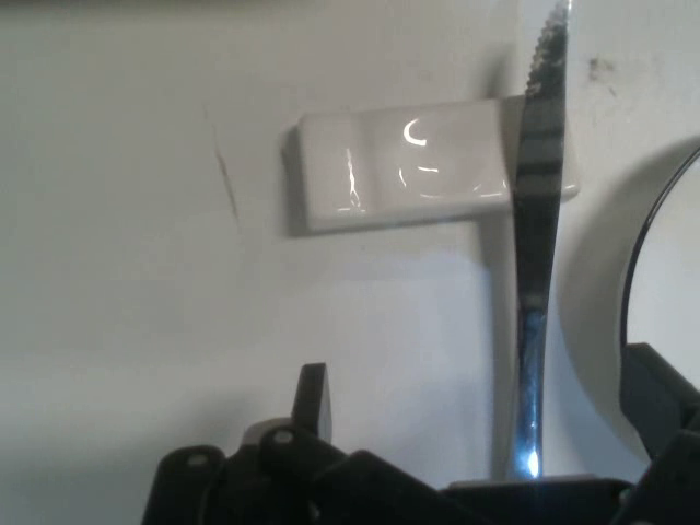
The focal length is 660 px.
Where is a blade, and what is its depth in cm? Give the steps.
Location: (540, 158)
Edge pixels: (515, 237), (555, 239)
Size in pixels = sqrt((555 - 515)^2 + (239 - 237)^2) = 40 px
Physical size ≈ 1.5 cm
Distance = focal length * physical size / size in pixels = 660 * 1.5 / 40 = 24.8 cm
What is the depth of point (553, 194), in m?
0.248
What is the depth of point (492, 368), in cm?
26.4
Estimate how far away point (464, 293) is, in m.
0.265
